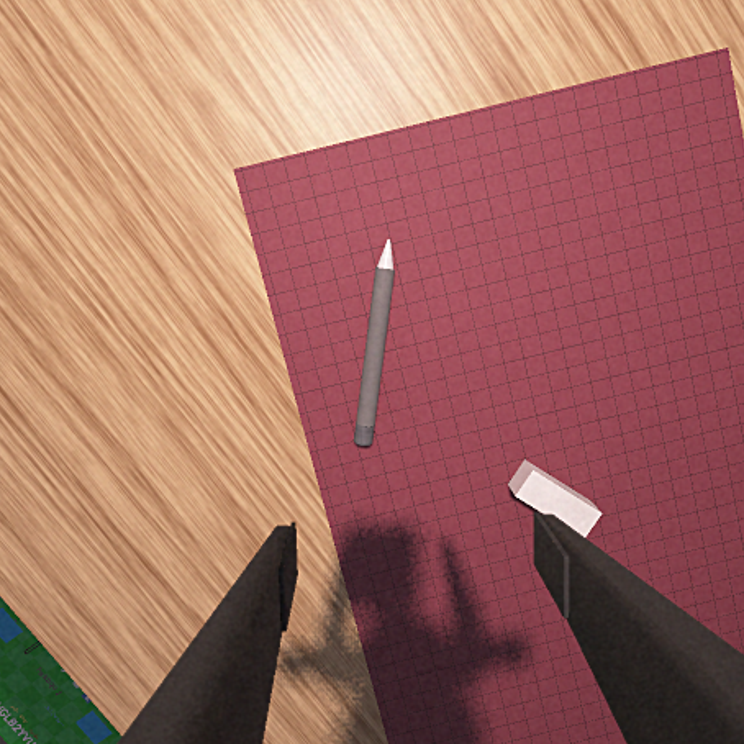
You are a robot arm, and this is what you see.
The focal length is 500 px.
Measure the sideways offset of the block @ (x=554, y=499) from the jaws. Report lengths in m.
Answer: 0.125 metres to the right.
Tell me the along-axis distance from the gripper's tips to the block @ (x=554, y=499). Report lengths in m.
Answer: 0.231 metres.
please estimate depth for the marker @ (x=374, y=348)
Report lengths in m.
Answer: 0.348 metres.
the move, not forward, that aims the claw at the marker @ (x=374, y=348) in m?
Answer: 0.003 metres to the left and 0.002 metres up.
